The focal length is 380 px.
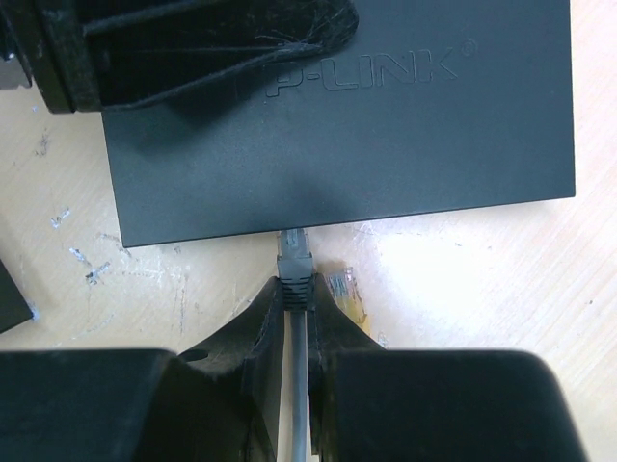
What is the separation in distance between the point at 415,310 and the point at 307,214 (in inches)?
2.55

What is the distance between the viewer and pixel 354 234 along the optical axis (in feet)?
0.507

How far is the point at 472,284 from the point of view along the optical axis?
0.159 meters

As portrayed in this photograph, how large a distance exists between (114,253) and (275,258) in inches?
2.53

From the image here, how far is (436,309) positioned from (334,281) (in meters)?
0.045

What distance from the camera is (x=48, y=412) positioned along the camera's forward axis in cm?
3.1

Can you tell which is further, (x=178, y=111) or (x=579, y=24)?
(x=579, y=24)

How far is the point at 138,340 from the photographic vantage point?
15.4 cm

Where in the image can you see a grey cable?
(297, 385)

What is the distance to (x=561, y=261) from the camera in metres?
0.159

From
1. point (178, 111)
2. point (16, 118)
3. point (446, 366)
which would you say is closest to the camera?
point (446, 366)

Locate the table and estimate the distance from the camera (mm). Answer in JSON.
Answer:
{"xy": [482, 288], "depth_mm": 159}

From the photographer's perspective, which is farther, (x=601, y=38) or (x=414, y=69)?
(x=601, y=38)

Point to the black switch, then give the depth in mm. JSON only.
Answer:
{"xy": [386, 144], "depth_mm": 129}

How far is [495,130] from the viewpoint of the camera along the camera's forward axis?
0.129m

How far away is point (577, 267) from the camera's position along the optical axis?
6.30 inches

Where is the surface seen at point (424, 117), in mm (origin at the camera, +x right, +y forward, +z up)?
(38, 128, 39)

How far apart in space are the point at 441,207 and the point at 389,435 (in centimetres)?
11.4

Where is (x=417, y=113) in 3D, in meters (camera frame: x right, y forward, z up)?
(0.036, 0.127, 0.041)

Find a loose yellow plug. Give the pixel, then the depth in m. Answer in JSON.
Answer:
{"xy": [343, 288], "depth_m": 0.151}

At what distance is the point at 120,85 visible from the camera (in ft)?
0.305
